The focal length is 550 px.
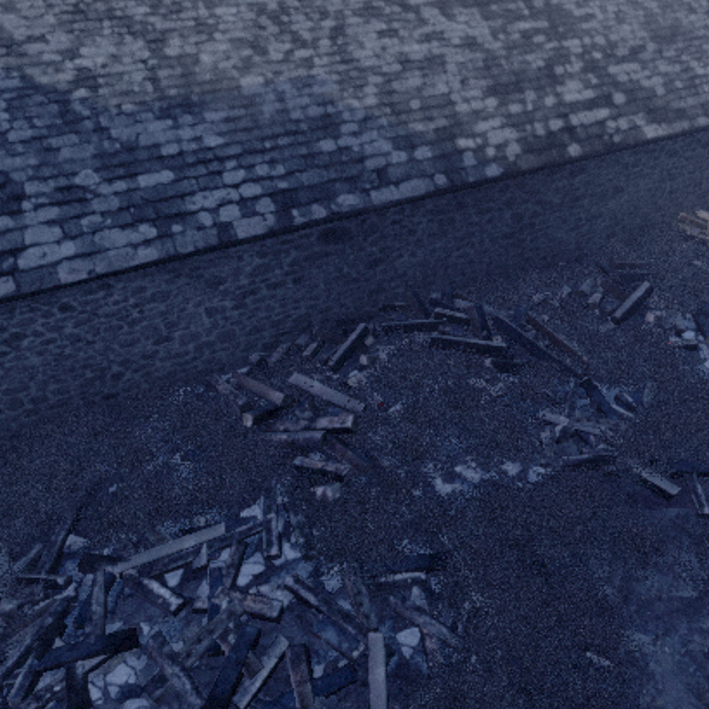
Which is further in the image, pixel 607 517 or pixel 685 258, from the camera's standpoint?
pixel 685 258

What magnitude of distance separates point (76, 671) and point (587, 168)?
12304 millimetres

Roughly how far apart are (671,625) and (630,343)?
5.34 meters

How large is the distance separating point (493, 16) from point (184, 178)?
7421 mm

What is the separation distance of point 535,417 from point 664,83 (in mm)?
8870

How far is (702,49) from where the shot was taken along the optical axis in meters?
12.4

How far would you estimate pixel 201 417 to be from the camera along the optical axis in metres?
9.92

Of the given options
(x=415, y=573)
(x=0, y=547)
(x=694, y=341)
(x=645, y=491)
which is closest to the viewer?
(x=415, y=573)

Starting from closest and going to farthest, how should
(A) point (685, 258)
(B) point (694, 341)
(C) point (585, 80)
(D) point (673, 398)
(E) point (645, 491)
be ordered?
1. (E) point (645, 491)
2. (D) point (673, 398)
3. (B) point (694, 341)
4. (C) point (585, 80)
5. (A) point (685, 258)

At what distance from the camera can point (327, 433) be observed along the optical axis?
9229 millimetres

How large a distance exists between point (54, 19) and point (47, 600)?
888cm

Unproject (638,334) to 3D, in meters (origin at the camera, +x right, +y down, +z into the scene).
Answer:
(5.57, -0.39, 10.15)

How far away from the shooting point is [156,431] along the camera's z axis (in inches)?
390

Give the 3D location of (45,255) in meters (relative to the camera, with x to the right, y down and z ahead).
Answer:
(-4.54, -1.50, 8.95)

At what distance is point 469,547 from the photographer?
739cm

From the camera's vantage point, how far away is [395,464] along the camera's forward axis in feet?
28.7

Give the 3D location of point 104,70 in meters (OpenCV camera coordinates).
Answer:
(-4.02, -4.69, 9.62)

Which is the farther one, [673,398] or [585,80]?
[585,80]

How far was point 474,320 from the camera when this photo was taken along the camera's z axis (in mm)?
10754

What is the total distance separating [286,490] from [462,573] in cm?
299

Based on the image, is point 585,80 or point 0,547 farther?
point 585,80

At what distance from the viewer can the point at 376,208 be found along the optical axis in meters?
10.1

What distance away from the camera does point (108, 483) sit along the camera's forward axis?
9212 millimetres
